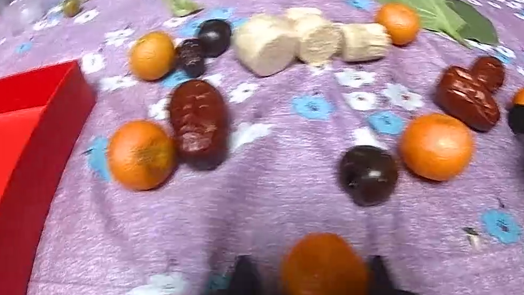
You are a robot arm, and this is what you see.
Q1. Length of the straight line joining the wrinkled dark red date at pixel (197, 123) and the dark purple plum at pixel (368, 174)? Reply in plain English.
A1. The distance from the wrinkled dark red date at pixel (197, 123) to the dark purple plum at pixel (368, 174) is 7.9 centimetres.

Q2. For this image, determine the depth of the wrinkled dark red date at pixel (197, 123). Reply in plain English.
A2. From the viewpoint of this photo, the wrinkled dark red date at pixel (197, 123) is 14.2 centimetres away.

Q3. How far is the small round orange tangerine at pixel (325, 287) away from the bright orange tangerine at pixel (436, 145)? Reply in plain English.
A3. As the crow flies, the small round orange tangerine at pixel (325, 287) to the bright orange tangerine at pixel (436, 145) is 8.3 centimetres.

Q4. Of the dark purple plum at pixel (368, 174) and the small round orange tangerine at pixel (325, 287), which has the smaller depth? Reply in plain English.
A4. In the comparison between the dark purple plum at pixel (368, 174) and the small round orange tangerine at pixel (325, 287), the closer to the camera is the small round orange tangerine.

